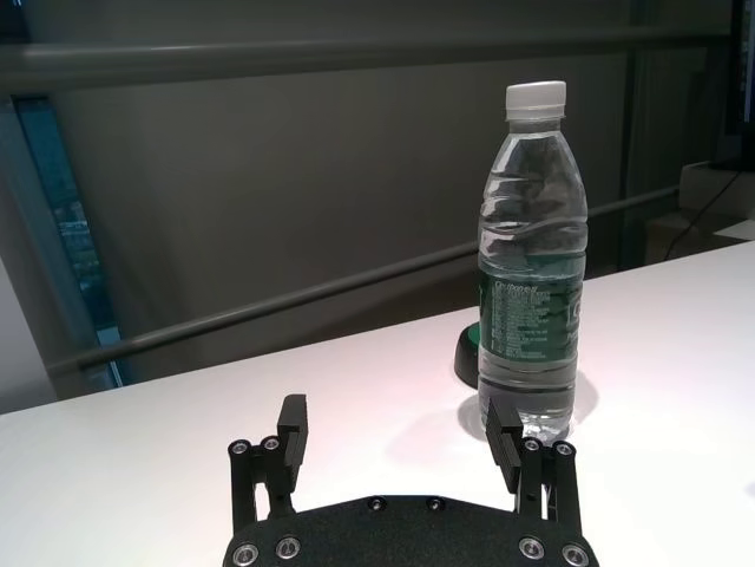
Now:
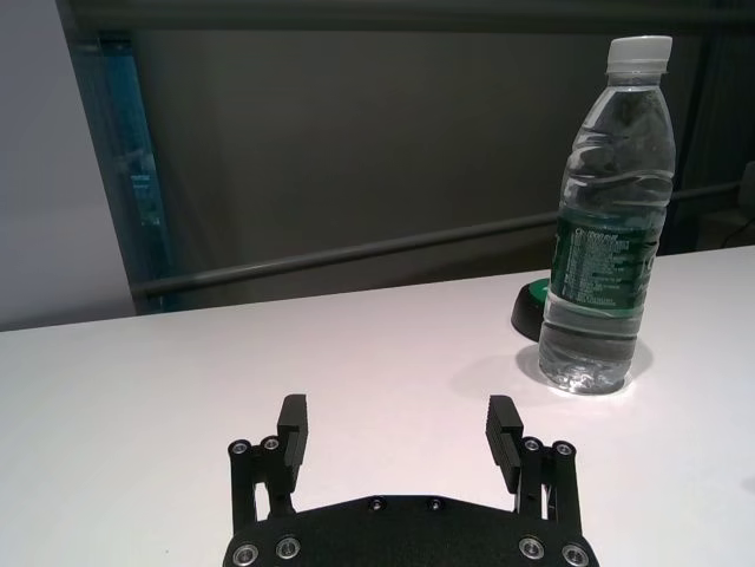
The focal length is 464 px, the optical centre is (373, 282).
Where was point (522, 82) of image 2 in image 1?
[458, 106]
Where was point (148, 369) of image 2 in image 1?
out of view
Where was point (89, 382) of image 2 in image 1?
out of view
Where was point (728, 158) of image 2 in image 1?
[665, 163]
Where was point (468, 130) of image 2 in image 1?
[411, 158]
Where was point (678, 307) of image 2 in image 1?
[623, 333]
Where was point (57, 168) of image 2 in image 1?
out of view
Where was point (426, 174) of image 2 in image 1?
[373, 205]
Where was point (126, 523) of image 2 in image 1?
out of view
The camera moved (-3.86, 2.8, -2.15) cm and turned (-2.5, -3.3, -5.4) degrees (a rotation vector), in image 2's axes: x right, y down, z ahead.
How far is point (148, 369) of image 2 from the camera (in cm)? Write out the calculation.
In image 1: out of view, so can't triangulate
Depth ≈ 36.5 cm
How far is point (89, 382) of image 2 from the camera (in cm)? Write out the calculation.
In image 1: out of view, so can't triangulate
Depth ≈ 35.2 cm
